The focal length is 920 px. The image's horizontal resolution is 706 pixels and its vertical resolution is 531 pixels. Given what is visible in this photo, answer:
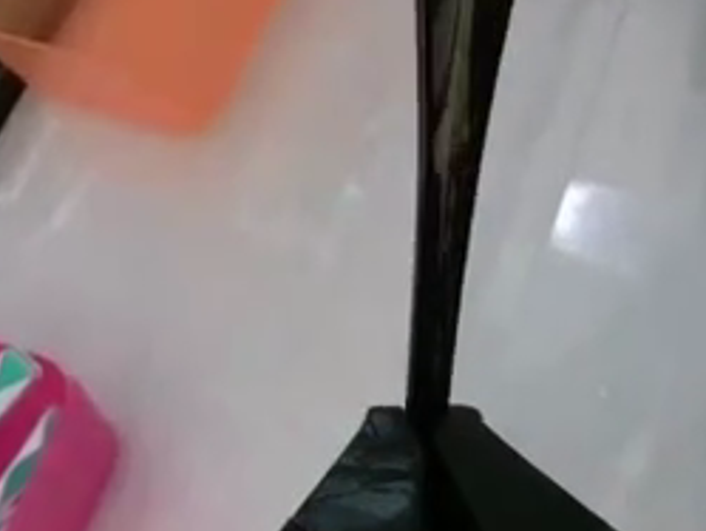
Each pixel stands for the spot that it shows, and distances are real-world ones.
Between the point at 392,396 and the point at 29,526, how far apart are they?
151 millimetres

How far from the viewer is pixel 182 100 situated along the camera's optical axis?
1.429 ft

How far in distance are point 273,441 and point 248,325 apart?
0.181ft

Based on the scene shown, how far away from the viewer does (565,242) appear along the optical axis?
0.396m

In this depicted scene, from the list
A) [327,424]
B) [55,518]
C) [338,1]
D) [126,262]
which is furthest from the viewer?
[338,1]

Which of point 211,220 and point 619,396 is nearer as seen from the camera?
point 619,396

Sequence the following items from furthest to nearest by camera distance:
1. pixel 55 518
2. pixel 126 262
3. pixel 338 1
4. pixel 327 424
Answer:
pixel 338 1, pixel 126 262, pixel 327 424, pixel 55 518

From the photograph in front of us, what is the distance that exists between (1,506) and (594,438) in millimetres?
231

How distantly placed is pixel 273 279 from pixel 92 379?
0.094m

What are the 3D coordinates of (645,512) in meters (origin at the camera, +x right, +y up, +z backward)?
(0.109, -0.093, -0.344)

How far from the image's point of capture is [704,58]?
419 mm

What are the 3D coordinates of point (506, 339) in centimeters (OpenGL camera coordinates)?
(6.3, -3.1, -38.3)

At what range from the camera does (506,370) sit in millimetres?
377

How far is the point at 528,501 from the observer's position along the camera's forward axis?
8.0 cm

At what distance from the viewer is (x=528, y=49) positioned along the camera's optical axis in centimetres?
44.0

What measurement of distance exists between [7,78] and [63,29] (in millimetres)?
41

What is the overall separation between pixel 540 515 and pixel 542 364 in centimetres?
30.6

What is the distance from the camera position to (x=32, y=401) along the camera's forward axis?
1.156 feet

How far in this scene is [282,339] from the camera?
0.403 m

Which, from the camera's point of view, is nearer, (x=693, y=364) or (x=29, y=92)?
(x=693, y=364)

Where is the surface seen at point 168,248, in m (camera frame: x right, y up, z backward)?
(-0.087, 0.008, -0.432)

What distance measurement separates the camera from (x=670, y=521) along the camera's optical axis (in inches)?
13.45

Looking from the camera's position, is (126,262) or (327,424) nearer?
(327,424)
